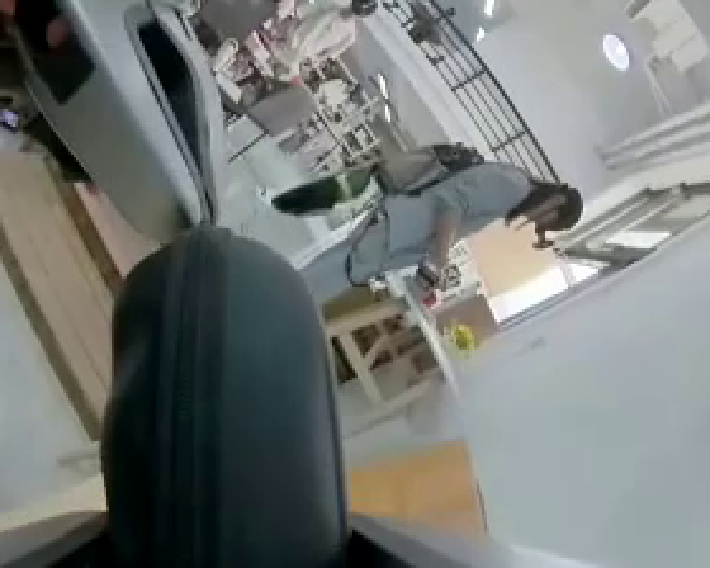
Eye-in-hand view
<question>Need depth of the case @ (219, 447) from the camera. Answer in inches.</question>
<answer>I'd say 3.1 in.</answer>
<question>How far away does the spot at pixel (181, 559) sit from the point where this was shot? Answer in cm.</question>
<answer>Estimated at 6.5 cm.</answer>
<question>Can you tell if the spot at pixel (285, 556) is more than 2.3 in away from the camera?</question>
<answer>yes</answer>
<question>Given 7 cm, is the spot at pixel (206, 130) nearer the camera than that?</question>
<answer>no</answer>
